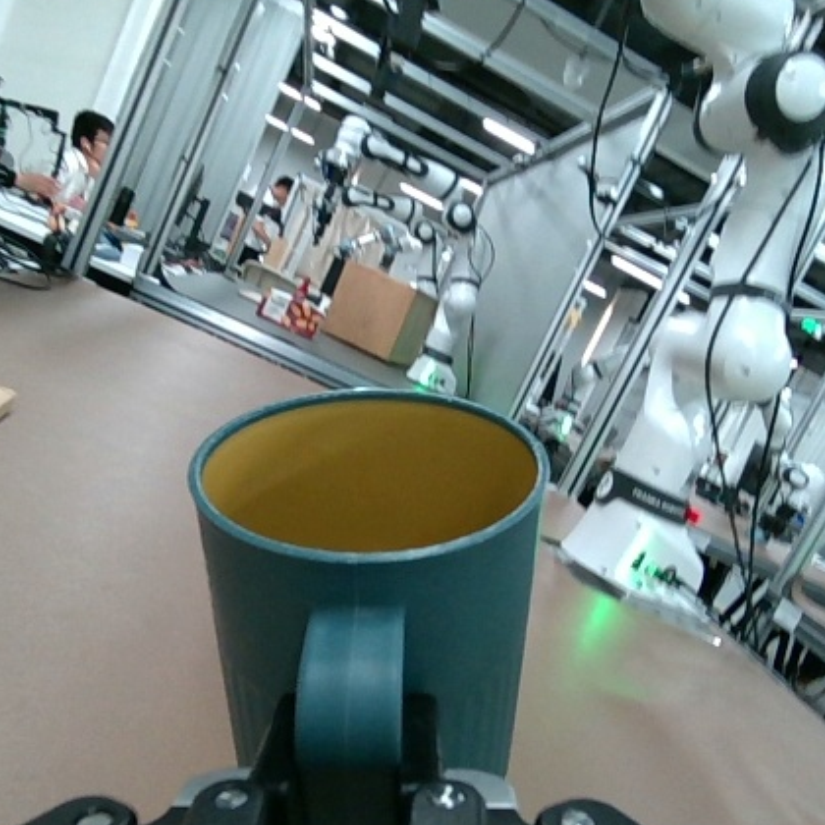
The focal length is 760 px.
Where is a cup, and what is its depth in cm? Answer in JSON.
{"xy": [368, 515], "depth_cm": 20.9}
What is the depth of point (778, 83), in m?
0.892
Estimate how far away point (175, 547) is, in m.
0.528
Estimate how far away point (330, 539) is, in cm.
20.8
